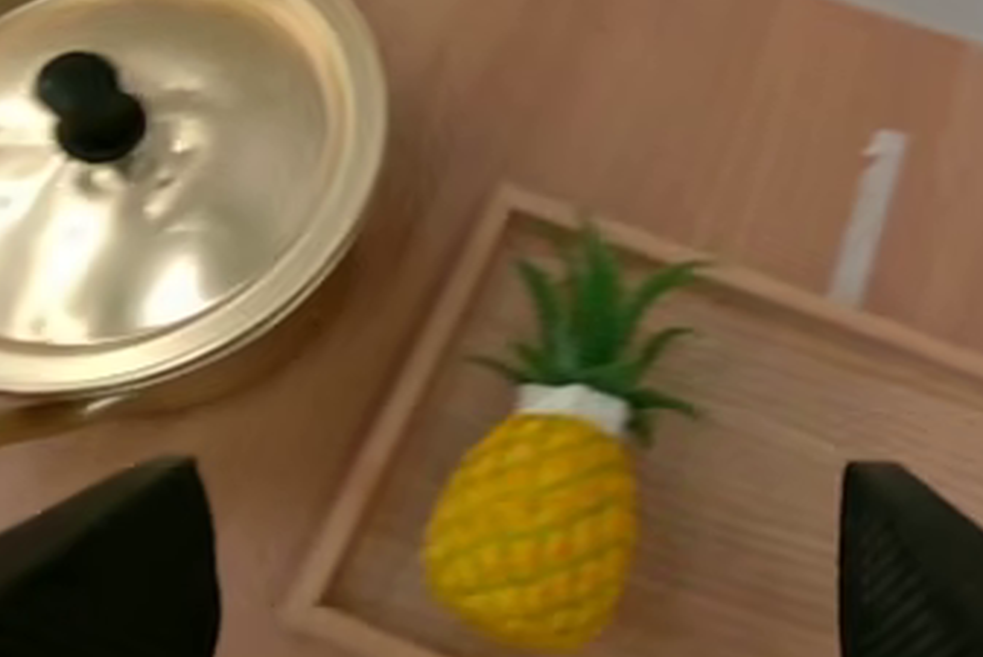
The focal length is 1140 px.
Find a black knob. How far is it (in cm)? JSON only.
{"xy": [100, 115], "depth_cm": 32.6}
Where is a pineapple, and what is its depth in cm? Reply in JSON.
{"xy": [526, 550], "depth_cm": 30.2}
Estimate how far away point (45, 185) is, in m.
0.335
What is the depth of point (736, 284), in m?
0.391
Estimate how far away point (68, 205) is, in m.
0.333
